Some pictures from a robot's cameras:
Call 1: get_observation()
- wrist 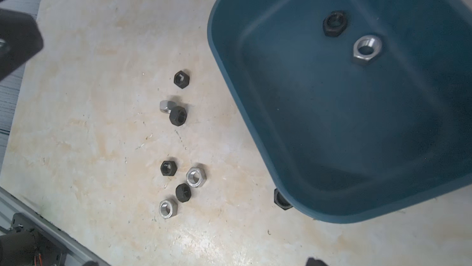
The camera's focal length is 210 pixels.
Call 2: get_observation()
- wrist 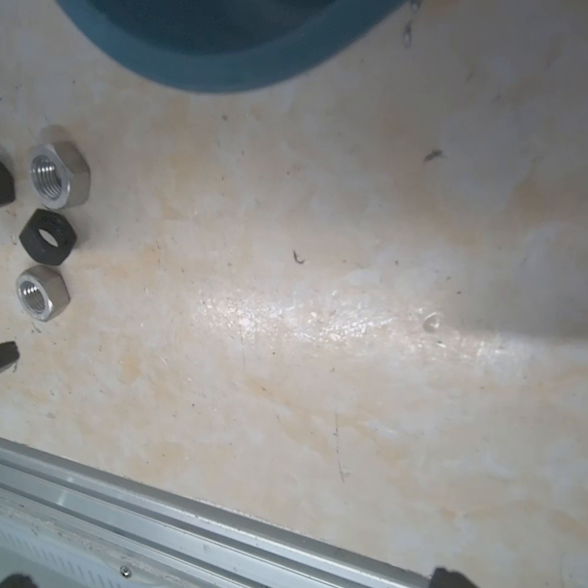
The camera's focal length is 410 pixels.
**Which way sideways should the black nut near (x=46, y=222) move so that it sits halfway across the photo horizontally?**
Right

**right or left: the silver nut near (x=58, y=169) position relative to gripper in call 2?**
Left

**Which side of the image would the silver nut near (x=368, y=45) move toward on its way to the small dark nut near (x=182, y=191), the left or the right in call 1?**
Left

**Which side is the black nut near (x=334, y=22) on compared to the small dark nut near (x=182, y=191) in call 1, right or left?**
Right

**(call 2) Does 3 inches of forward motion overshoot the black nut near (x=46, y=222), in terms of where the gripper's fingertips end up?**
Nope

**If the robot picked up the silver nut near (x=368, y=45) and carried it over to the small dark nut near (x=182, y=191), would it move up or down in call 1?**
Down

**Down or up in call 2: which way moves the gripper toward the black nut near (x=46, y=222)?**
Up

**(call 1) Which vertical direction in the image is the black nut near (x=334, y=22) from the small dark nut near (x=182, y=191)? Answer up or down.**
Up

